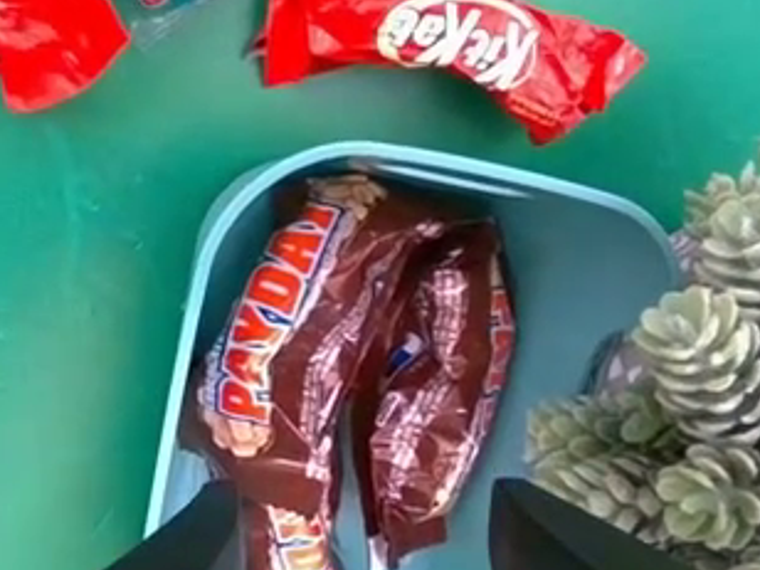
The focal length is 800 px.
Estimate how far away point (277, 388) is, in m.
0.188
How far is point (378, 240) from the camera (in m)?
0.182
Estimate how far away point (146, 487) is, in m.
0.219
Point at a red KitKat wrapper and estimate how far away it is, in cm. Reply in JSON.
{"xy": [368, 8], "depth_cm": 16.9}
